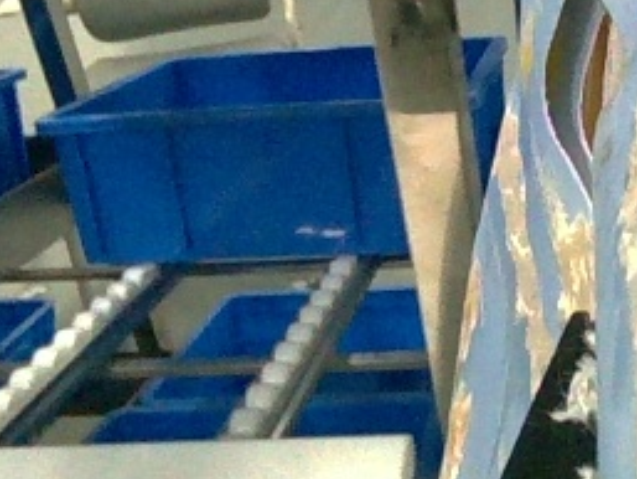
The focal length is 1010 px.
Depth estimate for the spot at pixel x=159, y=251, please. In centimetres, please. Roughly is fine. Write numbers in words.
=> one hundred thirteen centimetres
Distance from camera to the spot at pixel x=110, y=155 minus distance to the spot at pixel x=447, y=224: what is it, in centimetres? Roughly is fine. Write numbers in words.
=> fifty-six centimetres
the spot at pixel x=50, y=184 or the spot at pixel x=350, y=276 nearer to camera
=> the spot at pixel x=350, y=276
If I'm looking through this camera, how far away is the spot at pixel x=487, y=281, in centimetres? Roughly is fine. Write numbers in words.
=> seventeen centimetres
